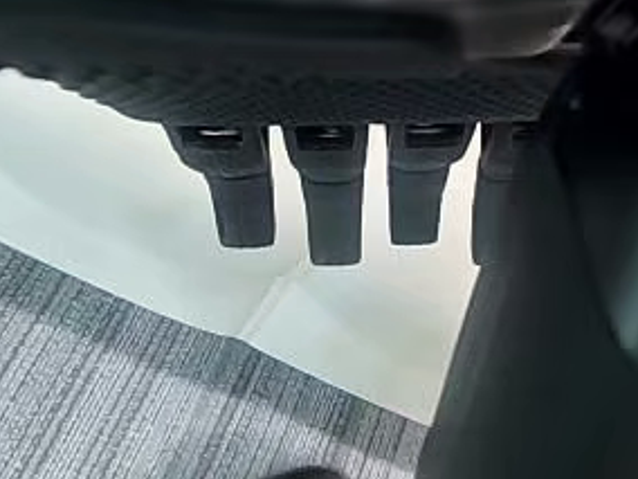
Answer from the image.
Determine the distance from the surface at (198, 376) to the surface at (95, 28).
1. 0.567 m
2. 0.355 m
1
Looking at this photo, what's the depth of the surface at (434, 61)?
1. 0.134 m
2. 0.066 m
2
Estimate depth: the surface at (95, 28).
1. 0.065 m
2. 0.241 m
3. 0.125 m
1
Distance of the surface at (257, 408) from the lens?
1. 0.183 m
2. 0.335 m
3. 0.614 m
3
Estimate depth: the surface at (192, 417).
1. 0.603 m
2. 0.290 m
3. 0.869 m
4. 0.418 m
1
